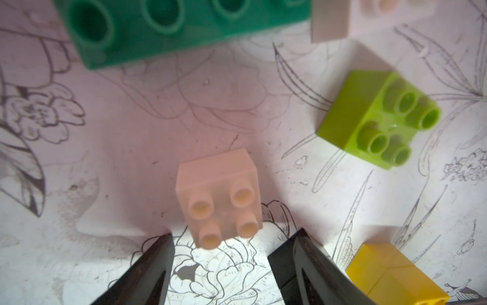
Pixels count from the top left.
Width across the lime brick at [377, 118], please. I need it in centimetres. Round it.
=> Approximately 4 cm.
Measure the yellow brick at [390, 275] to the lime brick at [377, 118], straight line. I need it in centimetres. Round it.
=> Approximately 11 cm.
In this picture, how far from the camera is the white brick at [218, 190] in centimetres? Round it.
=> Approximately 7 cm.
